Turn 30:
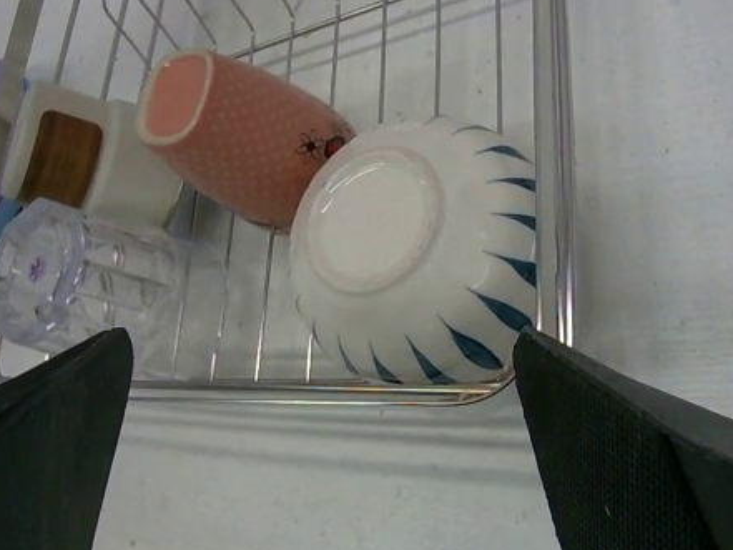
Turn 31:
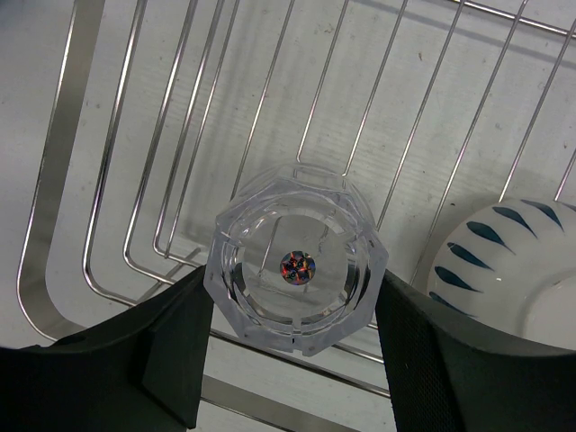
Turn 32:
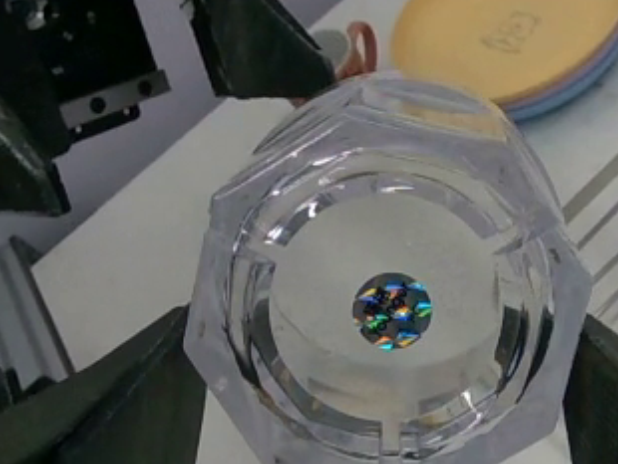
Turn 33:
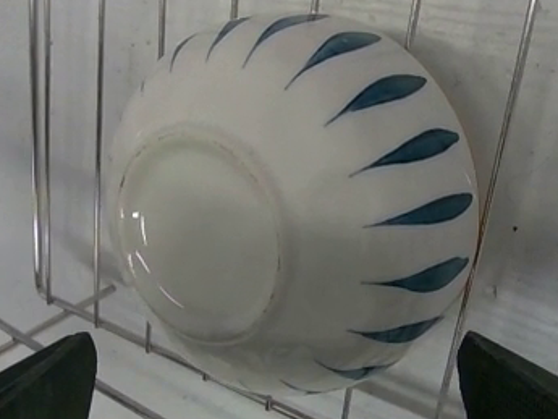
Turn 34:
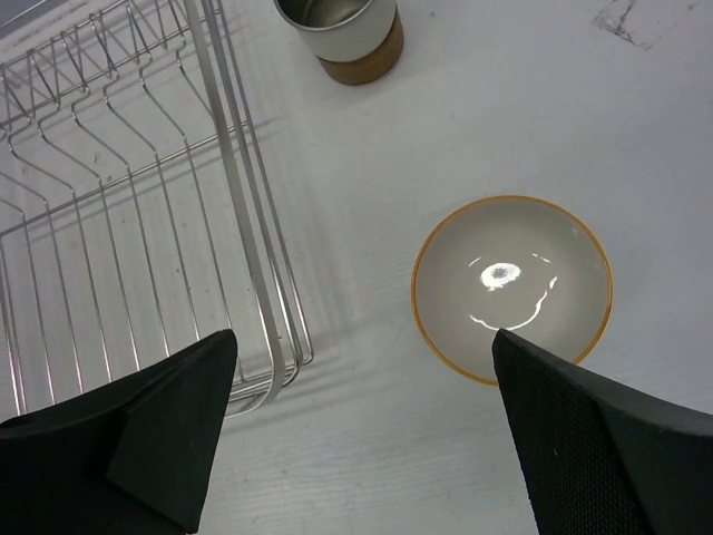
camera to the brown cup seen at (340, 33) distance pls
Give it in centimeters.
28 cm

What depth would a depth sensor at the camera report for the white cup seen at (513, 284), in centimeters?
30 cm

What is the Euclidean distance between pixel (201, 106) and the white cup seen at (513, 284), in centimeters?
31 cm

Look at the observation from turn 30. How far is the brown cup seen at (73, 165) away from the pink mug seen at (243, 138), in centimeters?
11 cm

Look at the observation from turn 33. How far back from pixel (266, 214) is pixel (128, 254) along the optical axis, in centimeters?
3 cm

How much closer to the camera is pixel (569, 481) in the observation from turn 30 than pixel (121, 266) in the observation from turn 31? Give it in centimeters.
13 cm

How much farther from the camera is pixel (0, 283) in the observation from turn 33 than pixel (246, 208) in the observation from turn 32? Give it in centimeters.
24 cm

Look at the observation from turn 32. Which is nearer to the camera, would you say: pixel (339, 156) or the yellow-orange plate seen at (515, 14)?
pixel (339, 156)

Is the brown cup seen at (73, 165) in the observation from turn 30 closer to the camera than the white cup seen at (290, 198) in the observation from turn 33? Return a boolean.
false

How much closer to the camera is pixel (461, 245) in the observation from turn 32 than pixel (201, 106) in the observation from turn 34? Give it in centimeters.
27 cm

